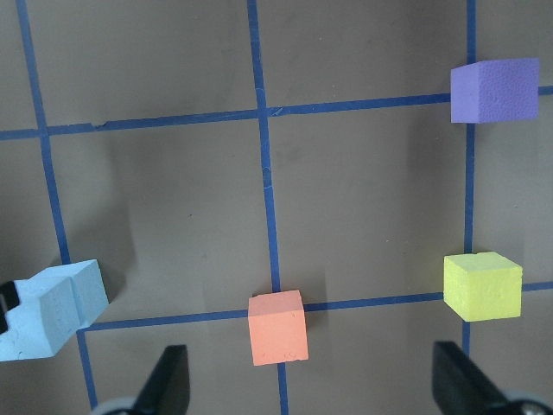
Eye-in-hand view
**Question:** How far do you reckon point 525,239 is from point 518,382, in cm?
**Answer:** ~19.8 cm.

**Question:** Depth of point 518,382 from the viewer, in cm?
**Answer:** ~52.8 cm.

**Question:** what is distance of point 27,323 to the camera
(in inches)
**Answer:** ~14.6 in.

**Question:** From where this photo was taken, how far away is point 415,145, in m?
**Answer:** ~0.463 m.

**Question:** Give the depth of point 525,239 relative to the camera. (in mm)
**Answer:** ~489 mm.

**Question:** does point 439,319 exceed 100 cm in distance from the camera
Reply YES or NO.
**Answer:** NO.

